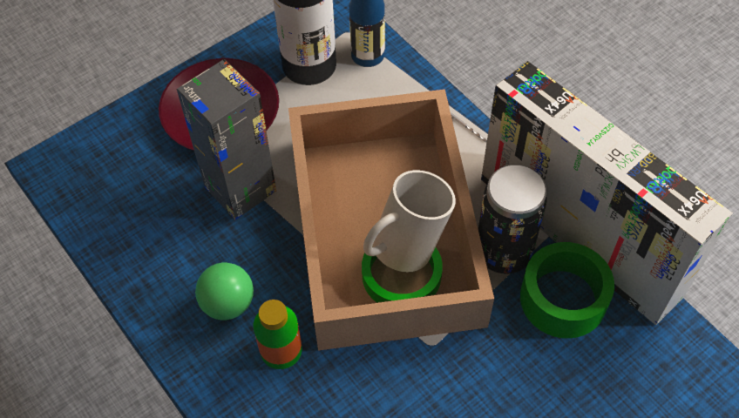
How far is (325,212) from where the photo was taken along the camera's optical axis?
1204mm

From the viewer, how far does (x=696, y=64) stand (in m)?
2.344

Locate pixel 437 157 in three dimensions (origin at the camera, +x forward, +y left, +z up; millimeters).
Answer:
(1246, -88, 68)

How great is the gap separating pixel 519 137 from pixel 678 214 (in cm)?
20.6

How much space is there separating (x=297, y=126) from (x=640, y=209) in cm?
42.8

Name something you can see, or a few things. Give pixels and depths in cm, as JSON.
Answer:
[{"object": "box", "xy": [605, 190], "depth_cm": 102.9}]

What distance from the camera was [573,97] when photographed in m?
1.058

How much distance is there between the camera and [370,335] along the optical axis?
1092 mm

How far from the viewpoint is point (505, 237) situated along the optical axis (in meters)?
1.080

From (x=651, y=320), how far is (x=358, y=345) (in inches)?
13.53

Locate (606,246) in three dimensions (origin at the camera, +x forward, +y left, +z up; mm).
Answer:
(1094, -272, -42)

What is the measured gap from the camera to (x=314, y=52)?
126.3 cm

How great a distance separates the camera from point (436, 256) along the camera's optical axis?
3.741ft

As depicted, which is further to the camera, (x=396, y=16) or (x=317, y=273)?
(x=396, y=16)

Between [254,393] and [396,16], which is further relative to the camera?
[396,16]

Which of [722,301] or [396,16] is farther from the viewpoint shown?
[396,16]

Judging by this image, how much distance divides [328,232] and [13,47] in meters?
1.540

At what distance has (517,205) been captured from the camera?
104.2 cm
